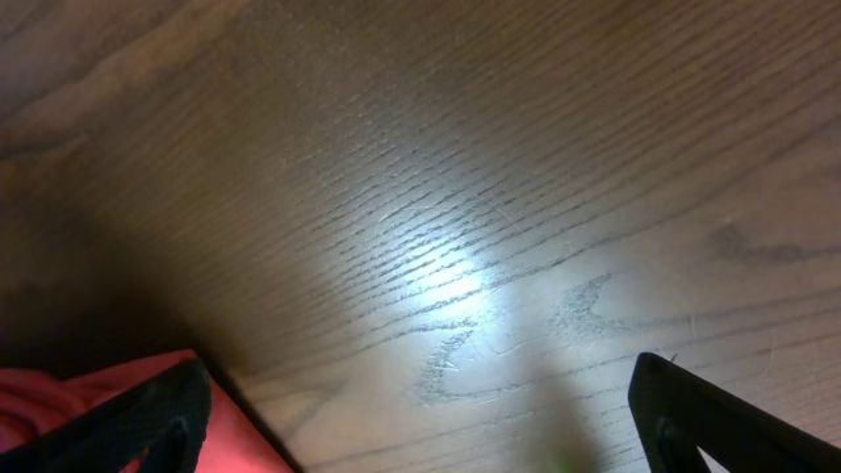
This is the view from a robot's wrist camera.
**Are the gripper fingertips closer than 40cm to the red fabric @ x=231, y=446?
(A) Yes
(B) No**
A

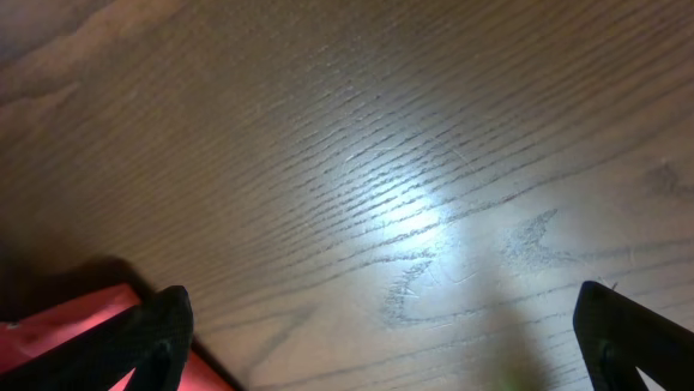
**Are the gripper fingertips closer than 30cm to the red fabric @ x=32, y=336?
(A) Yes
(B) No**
A

